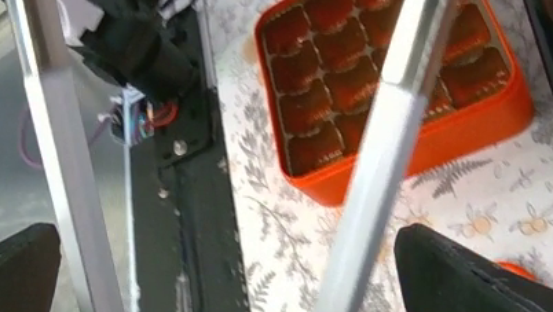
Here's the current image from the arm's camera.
1. How far away does the square orange box near column 456, row 134 sit from the point where this was shot?
1: 23.3 cm
2: 12.8 cm
3: 42.6 cm
3
2. How far into the scene is the surface at column 377, row 303, counting from the camera?
1: 44.5 cm
2: 89.5 cm
1
3. What is the depth value of the surface at column 145, row 109?
1: 67.0 cm
2: 102.2 cm
1
4. What is the depth value of the surface at column 128, row 105?
1: 32.6 cm
2: 47.3 cm
3: 68.7 cm
3
5. How far away from the viewer does the surface at column 219, row 160 sit?
1: 34.2 cm
2: 167.4 cm
3: 58.1 cm
4: 98.6 cm
3
6. How far apart are the surface at column 145, row 109 and the square orange box near column 456, row 134 in real space, point to point?
1: 4.8 cm
2: 9.4 cm
3: 37.0 cm
4: 18.7 cm
3
